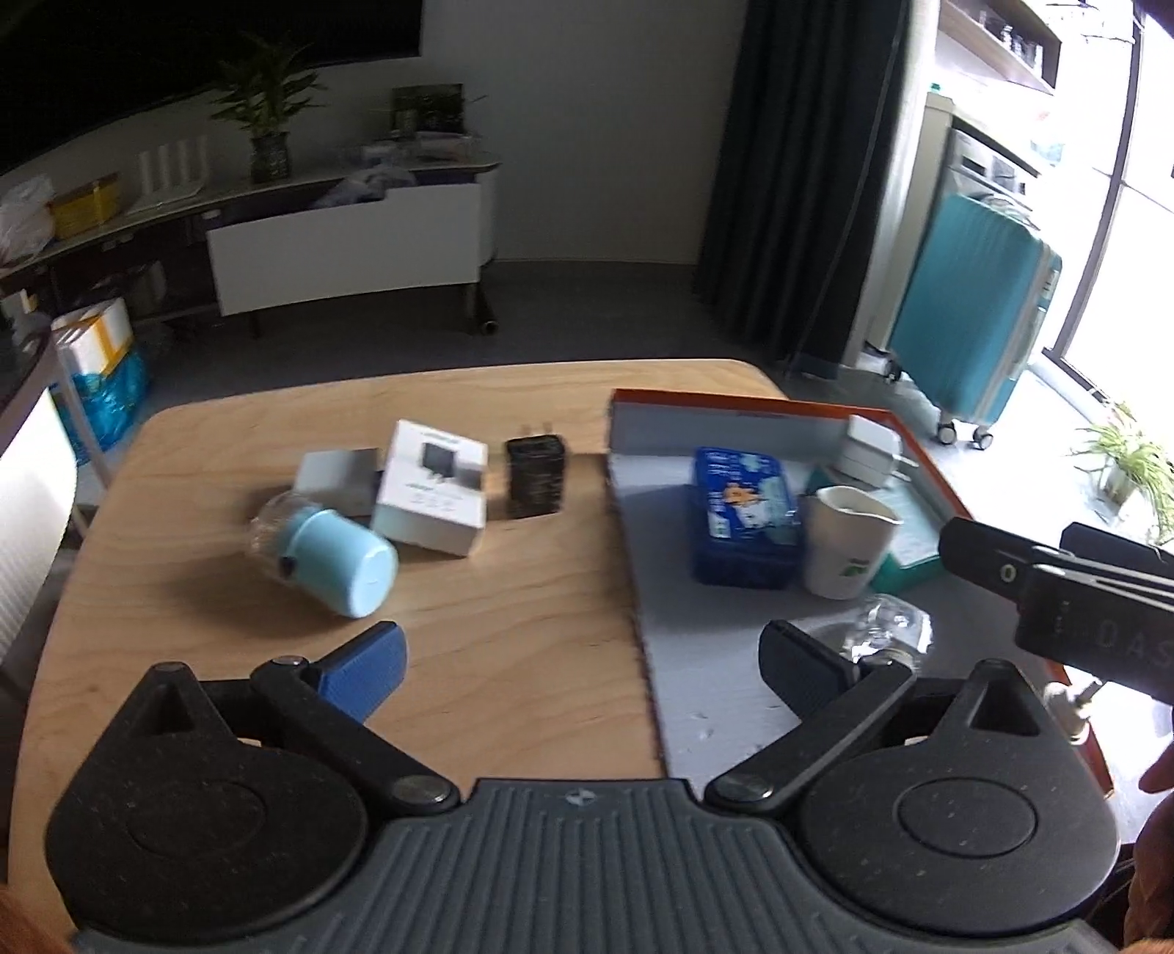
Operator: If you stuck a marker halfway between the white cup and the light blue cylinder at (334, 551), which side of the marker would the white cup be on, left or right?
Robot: right
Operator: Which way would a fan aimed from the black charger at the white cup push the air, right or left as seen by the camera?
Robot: right
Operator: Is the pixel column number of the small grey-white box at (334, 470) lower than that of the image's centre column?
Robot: yes
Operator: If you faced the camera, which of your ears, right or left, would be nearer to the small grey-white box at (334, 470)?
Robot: right
